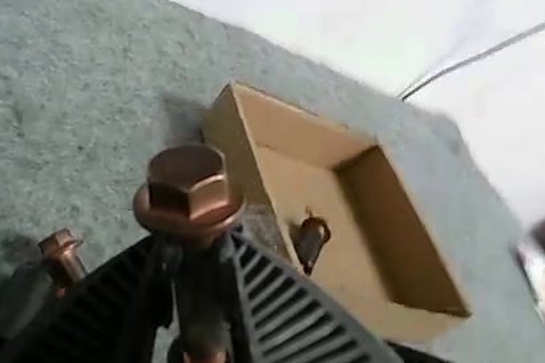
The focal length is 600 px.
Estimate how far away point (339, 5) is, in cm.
55.5
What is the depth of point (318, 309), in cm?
10.2
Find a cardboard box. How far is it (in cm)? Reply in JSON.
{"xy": [297, 161], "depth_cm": 44.8}
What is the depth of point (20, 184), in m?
0.27
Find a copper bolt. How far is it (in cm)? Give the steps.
Pixel: (188, 201)
Edge pixels: (148, 180), (242, 206)
Size in pixels = sqrt((242 - 148)**2 + (206 - 180)**2) = 98 px
Real size ~ 1.9 cm
Distance from the camera = focal length * real size / size in pixels = 600 * 1.9 / 98 = 11.6 cm
